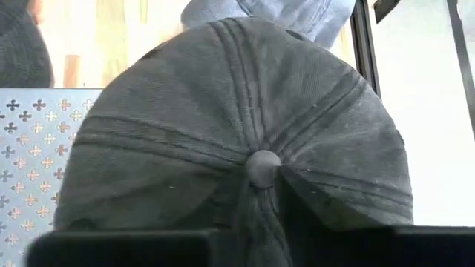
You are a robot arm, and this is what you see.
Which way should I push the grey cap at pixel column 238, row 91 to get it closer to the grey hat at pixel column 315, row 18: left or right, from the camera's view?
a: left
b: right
b
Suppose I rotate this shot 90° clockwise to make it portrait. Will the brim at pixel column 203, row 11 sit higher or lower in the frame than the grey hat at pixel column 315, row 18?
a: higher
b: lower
a
